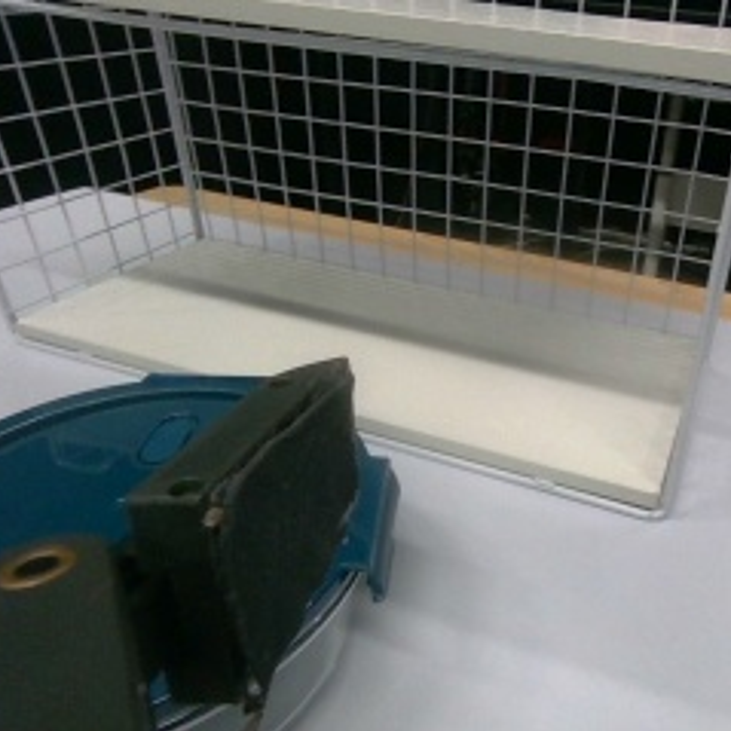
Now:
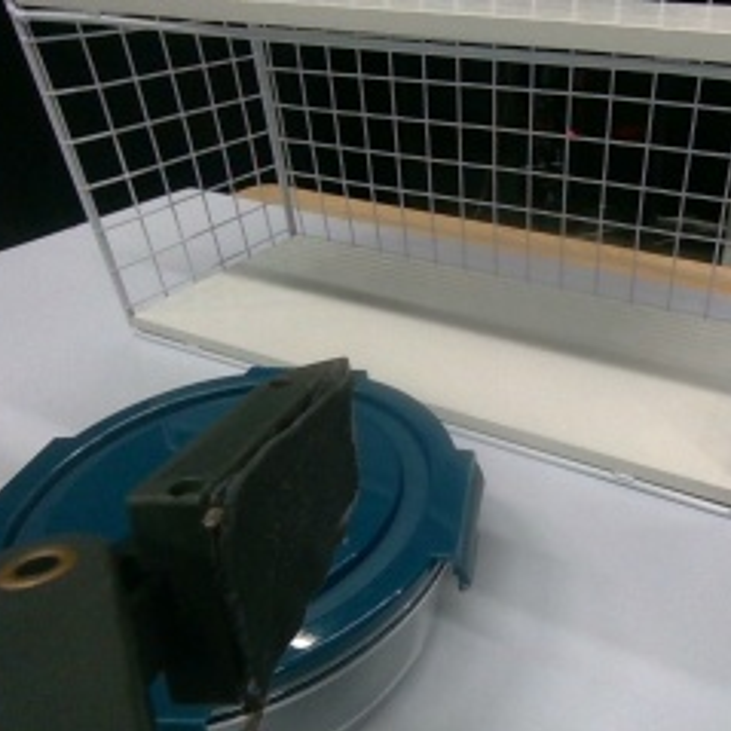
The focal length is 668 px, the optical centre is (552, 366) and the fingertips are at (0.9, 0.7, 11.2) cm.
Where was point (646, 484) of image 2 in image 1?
[565, 489]
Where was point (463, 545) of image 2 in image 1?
[376, 555]
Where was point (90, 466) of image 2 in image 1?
out of view
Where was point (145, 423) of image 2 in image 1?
[26, 434]
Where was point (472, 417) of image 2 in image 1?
[387, 425]
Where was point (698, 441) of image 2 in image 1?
[618, 446]
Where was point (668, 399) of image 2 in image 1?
[588, 404]
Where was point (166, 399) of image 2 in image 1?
[52, 408]
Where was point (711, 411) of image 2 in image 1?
[630, 416]
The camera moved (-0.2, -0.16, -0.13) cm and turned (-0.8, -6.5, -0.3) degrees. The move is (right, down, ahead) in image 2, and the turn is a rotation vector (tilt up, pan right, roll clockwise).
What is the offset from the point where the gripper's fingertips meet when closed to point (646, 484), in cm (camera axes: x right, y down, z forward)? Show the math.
In image 1: (565, 489)
Lens distortion: small
Corrected for the turn = (565, 489) rotated by (0.8, 6.5, 0.3) degrees = (641, 481)
Shift in x = 641 - 646 = -5 px, too small to triangulate
Estimated depth ~ 31.8 cm
Right of the camera = (x - centre x) * depth / focal length = (646 - 552) * 31.8 / 668 = 4.5 cm
Down from the camera = (y - centre y) * depth / focal length = (484 - 366) * 31.8 / 668 = 5.6 cm
Offset = (right, down, depth) - fingertips = (4.5, 5.6, 31.8) - (0.9, 0.7, 11.2) = (3.6, 4.9, 20.6) cm
Would closing now pinch that exact spot? no
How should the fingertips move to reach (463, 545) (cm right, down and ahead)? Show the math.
In image 1: (376, 555)
Lens distortion: small
Corrected for the turn = (376, 555) rotated by (0.8, 6.5, 0.3) degrees = (455, 540)
Shift in x = 455 - 463 = -8 px, too small to triangulate
Estimated depth ~ 20.7 cm
Right of the camera = (x - centre x) * depth / focal length = (463 - 552) * 20.7 / 668 = -2.8 cm
Down from the camera = (y - centre y) * depth / focal length = (545 - 366) * 20.7 / 668 = 5.5 cm
Offset = (right, down, depth) - fingertips = (-2.8, 5.5, 20.7) - (0.9, 0.7, 11.2) = (-3.7, 4.8, 9.5) cm
Would closing now pinch that exact spot? no
